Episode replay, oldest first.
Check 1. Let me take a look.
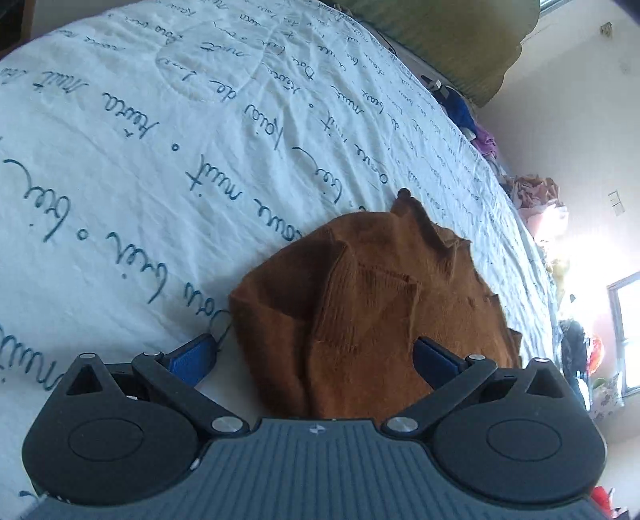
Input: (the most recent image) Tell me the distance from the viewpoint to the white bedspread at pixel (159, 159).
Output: About 0.139 m.
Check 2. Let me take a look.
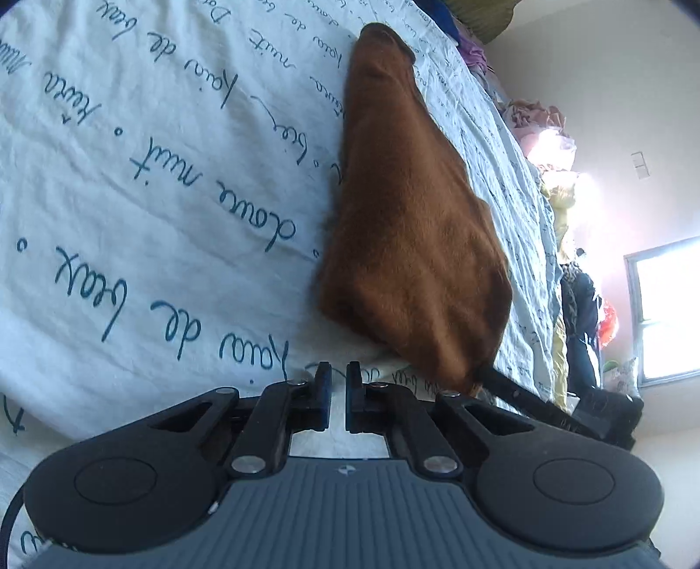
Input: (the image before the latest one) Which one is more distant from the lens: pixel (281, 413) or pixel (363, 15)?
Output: Pixel (363, 15), it's more distant.
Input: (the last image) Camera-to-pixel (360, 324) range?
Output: About 0.183 m from the camera.
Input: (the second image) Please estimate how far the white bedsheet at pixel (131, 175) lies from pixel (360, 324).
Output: Around 0.142 m, point to point.
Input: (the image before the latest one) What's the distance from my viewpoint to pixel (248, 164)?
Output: Its depth is about 0.180 m.
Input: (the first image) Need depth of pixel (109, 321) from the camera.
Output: Maybe 0.107 m.
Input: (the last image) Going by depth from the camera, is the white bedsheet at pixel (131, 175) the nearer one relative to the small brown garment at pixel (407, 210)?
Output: Yes.
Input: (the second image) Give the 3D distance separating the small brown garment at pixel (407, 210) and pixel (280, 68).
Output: About 0.141 m.
